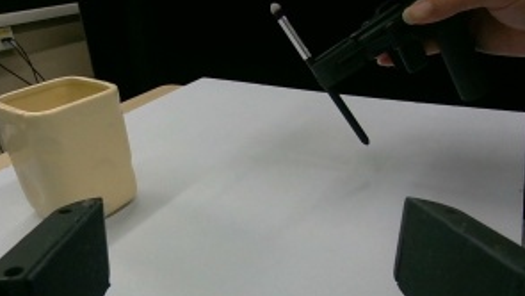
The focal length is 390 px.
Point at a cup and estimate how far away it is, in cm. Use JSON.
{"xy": [61, 122], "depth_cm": 28.3}
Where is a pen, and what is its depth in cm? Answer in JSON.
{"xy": [339, 104], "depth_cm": 35.2}
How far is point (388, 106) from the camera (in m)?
0.551
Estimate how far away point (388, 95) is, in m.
1.145
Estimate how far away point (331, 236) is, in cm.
31.3
